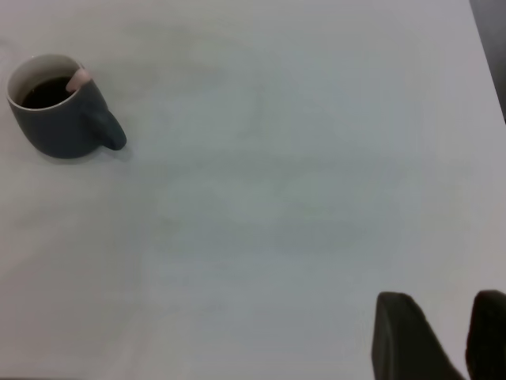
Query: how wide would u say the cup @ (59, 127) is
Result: Approx. 9.5 cm
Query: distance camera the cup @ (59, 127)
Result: Approx. 51.6 cm
